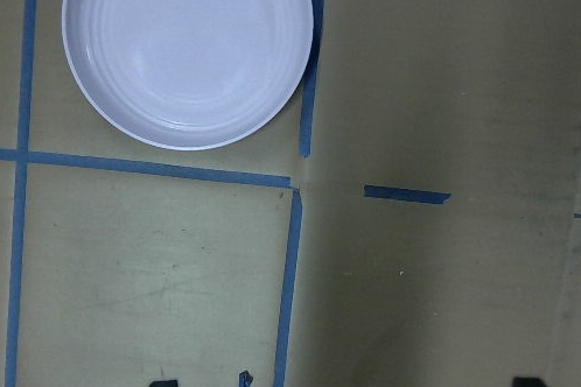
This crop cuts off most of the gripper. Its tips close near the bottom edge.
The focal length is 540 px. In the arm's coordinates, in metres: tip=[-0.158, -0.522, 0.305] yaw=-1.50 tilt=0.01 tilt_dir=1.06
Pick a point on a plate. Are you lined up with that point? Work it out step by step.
Plate: pixel (188, 16)
Spot straight below the gripper: (325, 221)
Offset right in the picture ≈ -0.112 m
Offset up in the picture ≈ 0.173 m
Picture right, in the arm's axes = (cos(yaw), sin(yaw)) = (cos(-1.50), sin(-1.50)) = (0.071, -0.997)
Picture up, in the arm's axes = (-sin(yaw), cos(yaw)) = (0.997, 0.071)
Move = offset right × picture right + offset up × picture up = -0.112 × (0.071, -0.997) + 0.173 × (0.997, 0.071) = (0.165, 0.124) m
New position = tip + move = (-0.158, -0.522) + (0.165, 0.124) = (0.007, -0.398) m
Length of the move = √(0.165² + 0.124²) = 0.206 m
Lined up (within 0.02 m)? 0.206 ≥ 0.02, so no
